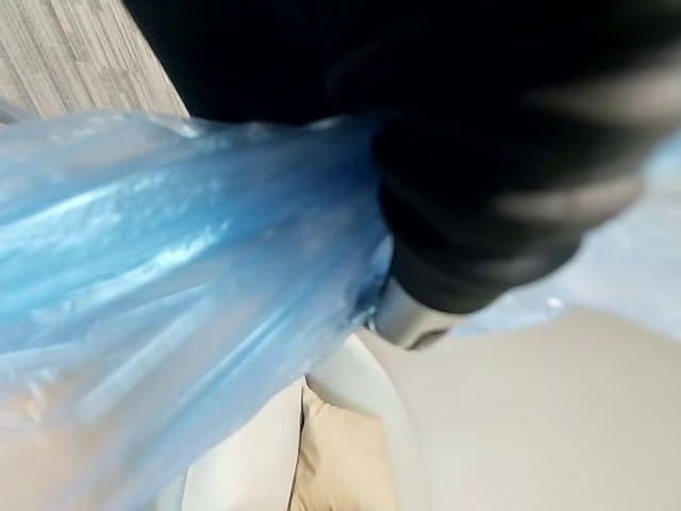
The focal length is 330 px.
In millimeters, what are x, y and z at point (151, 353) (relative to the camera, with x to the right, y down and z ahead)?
(-77, 31, 132)

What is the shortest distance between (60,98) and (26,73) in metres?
0.069

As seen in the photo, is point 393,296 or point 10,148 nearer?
point 393,296

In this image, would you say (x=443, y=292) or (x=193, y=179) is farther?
(x=193, y=179)

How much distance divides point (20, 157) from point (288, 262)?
0.115 meters

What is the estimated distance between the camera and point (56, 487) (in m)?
0.136

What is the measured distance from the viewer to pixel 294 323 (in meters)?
0.124

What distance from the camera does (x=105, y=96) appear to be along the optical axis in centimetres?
84.1

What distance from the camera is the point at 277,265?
0.390 feet

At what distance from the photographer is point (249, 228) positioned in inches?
4.71

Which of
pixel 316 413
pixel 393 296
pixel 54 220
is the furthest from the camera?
pixel 316 413

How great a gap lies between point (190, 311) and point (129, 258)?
3.0 centimetres

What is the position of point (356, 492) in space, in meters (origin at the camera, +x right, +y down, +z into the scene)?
(0.023, 0.525, 0.804)

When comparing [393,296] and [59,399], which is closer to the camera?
[393,296]

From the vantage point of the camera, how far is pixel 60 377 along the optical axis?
0.132 m

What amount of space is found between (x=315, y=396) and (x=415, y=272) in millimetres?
848

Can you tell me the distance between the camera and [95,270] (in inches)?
5.02

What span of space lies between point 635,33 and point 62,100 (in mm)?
1033

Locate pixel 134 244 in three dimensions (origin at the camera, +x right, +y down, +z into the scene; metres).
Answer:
(-0.080, -0.011, 0.126)

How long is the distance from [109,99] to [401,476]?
121.6cm

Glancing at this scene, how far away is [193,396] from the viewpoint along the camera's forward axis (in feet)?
0.430

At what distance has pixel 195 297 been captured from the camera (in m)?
0.127

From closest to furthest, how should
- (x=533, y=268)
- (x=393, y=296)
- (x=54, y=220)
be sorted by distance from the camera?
1. (x=533, y=268)
2. (x=393, y=296)
3. (x=54, y=220)
